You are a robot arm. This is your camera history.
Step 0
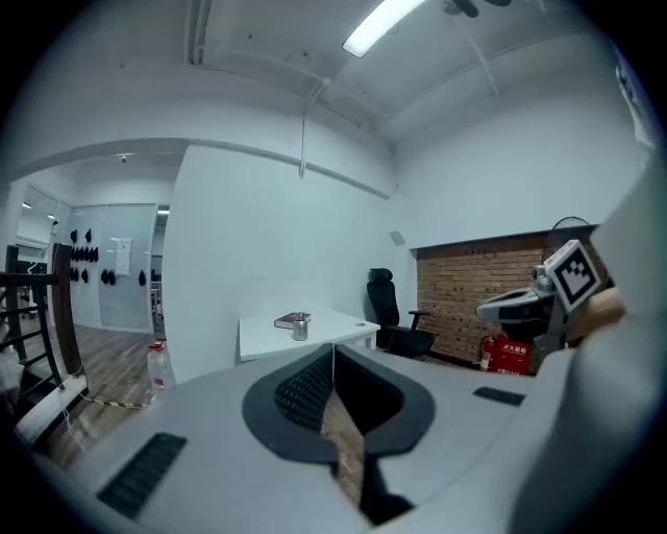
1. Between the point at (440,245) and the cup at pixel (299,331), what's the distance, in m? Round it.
About 1.8 m, straight-line.
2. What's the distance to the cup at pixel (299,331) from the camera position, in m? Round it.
0.8 m, roughly.
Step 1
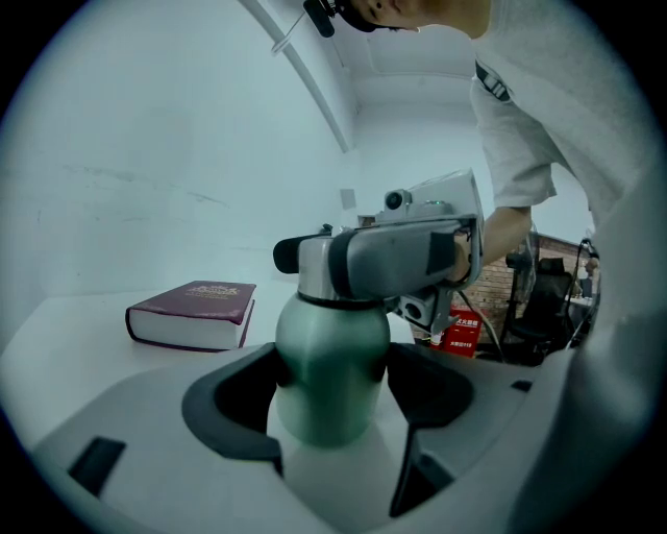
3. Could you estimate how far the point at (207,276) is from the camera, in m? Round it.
Somewhere near 0.5 m.
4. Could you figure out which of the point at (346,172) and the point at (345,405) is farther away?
That's the point at (346,172).
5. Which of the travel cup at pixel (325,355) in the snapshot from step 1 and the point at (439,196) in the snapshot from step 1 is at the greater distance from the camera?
Looks like the point at (439,196) in the snapshot from step 1.
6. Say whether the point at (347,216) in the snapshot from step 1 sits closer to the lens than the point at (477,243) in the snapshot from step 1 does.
no
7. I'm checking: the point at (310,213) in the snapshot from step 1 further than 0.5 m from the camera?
yes
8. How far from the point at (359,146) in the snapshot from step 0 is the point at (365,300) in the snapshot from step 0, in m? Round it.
Roughly 1.9 m in a straight line.
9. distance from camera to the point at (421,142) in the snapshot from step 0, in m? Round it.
Around 1.7 m.
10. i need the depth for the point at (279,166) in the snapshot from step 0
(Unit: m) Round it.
The depth is 1.3 m.
